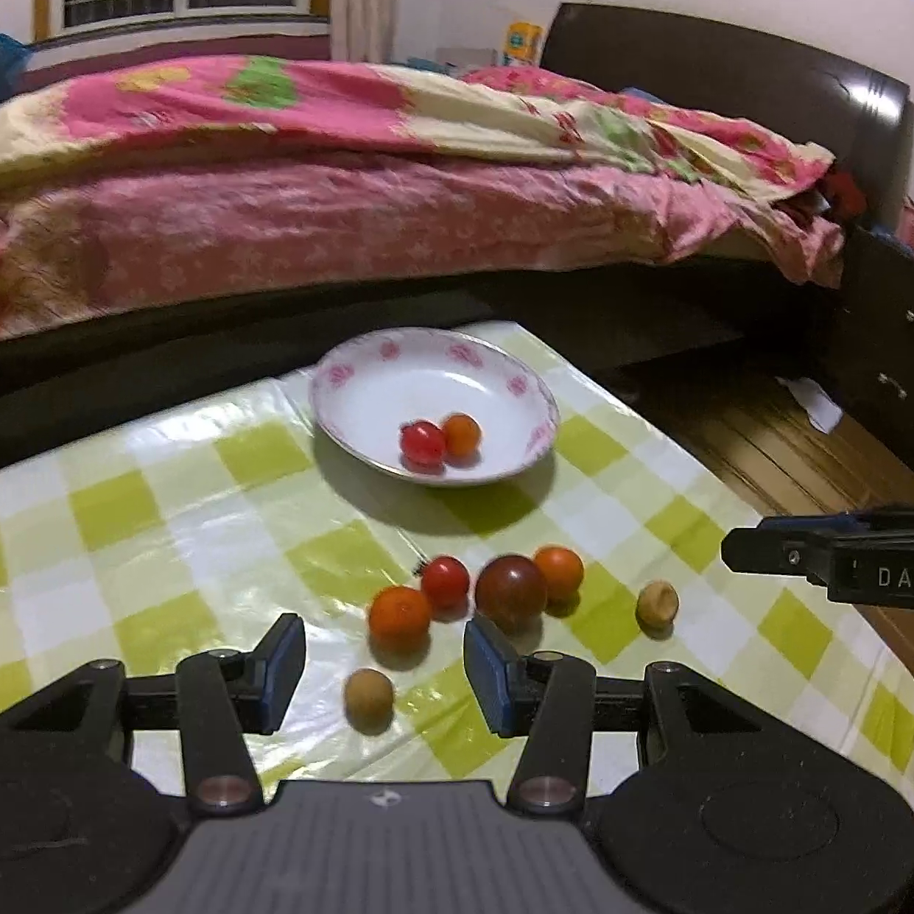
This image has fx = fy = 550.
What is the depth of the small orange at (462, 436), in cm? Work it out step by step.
Actual span ≈ 3.3 cm
Edges: (458, 413), (467, 459)
Span in pixels = √((467 - 458)² + (459 - 413)²) = 47 px
Distance from the camera = focal length · actual span / span in pixels = 550 · 3.3 / 47 = 38.6 cm
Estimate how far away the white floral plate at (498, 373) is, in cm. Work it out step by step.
Actual span ≈ 18.5 cm
Edges: (310, 388), (557, 426)
Span in pixels = √((557 - 310)² + (426 - 388)²) = 250 px
Distance from the camera = focal length · actual span / span in pixels = 550 · 18.5 / 250 = 40.7 cm
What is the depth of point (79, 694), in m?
0.08
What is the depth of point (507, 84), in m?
1.48
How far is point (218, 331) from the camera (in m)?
0.41
